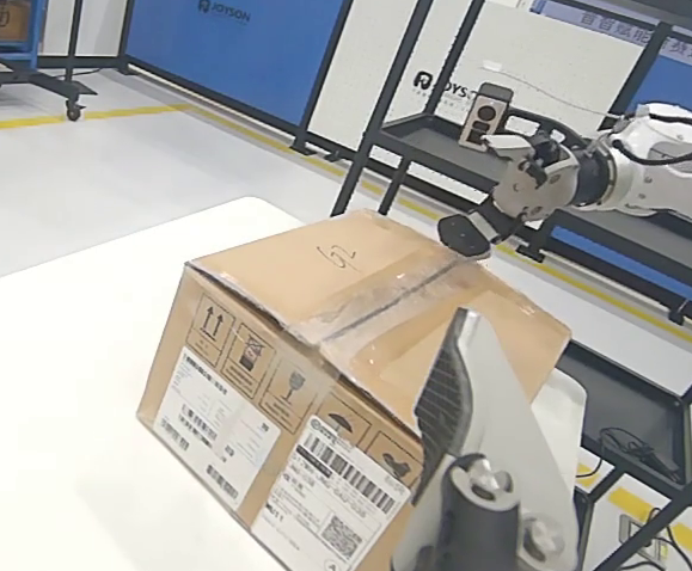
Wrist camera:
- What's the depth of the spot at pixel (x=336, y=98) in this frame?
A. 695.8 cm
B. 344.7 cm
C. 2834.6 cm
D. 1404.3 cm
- B
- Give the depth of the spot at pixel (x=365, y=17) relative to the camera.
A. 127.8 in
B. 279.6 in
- A
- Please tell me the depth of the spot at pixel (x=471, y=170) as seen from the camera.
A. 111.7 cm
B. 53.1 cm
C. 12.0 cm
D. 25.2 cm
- A
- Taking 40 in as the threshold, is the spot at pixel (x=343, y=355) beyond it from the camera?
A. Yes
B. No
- B
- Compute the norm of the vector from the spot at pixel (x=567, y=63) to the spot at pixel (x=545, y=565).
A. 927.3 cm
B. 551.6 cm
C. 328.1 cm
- C
